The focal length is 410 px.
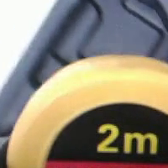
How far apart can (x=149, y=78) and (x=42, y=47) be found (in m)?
0.154

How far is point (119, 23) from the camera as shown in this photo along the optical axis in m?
0.254

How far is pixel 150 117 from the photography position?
99mm

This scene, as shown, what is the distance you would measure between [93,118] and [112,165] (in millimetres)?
12

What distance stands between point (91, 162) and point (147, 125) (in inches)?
0.64

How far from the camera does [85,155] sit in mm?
101

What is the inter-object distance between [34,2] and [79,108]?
0.187 metres

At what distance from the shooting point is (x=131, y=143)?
0.100m

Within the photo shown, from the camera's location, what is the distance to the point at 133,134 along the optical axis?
10.0 cm

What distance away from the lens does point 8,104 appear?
245mm

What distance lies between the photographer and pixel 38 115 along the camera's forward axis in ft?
0.333

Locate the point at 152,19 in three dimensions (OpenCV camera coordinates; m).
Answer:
(0.042, -0.039, 0.250)

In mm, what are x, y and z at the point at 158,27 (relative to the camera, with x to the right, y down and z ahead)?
(45, -35, 249)

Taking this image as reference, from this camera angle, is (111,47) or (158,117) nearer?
(158,117)

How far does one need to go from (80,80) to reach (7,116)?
0.152 metres

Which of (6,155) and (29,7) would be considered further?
(29,7)

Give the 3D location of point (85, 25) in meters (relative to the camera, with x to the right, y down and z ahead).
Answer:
(0.001, -0.036, 0.257)

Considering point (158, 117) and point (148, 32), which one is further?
point (148, 32)

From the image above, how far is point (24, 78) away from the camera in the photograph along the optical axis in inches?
9.63

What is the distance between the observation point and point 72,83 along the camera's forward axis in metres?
0.100

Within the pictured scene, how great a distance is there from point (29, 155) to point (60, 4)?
154 mm
